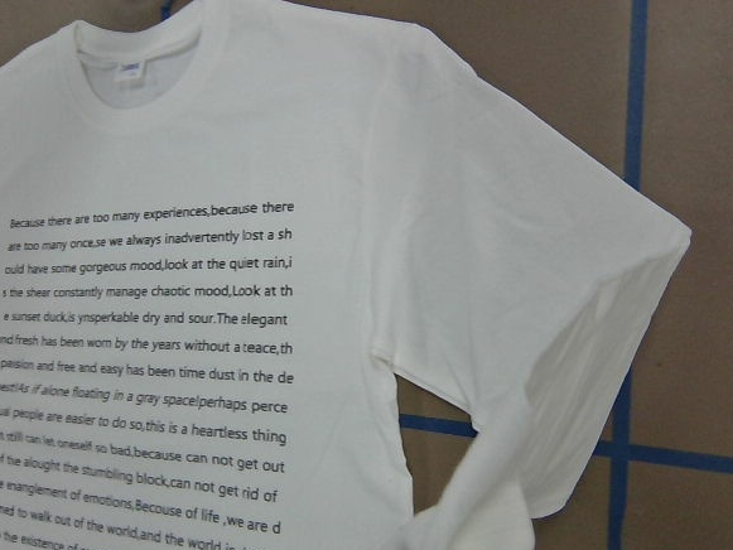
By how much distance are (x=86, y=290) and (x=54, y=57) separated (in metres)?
0.242

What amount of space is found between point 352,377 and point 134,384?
201mm

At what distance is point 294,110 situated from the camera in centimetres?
48.0

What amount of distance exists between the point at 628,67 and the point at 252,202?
0.297m

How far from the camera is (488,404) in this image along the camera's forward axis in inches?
15.47

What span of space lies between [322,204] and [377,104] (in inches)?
3.51

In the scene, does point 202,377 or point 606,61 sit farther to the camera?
point 202,377

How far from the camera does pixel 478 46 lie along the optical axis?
1.418 ft

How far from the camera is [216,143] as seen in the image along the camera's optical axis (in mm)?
504

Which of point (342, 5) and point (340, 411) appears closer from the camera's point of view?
point (340, 411)

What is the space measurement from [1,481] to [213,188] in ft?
1.109

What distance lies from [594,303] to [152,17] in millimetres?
464

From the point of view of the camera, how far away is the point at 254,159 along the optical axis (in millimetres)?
488

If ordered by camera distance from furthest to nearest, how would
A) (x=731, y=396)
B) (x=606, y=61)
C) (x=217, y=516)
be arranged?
(x=217, y=516) > (x=606, y=61) > (x=731, y=396)

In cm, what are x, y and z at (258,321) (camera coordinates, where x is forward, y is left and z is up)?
(46.7, 8.6, -3.7)

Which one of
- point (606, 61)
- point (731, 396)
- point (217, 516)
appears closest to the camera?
point (731, 396)

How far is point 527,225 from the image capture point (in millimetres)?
402

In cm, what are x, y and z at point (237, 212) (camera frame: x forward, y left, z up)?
(48.7, 10.7, 5.2)

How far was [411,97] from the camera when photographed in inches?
17.51

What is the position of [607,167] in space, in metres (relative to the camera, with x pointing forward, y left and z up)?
(0.390, -0.162, 0.073)

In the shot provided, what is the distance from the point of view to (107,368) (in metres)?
0.512

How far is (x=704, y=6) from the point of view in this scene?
0.380m

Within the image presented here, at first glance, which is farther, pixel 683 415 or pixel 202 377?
pixel 202 377
